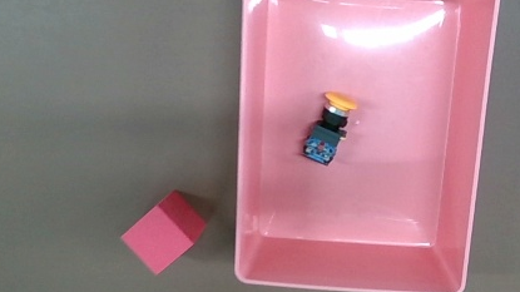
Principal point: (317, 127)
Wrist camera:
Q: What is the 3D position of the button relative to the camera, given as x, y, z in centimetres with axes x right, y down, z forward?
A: (1.1, 0.3, 54.8)
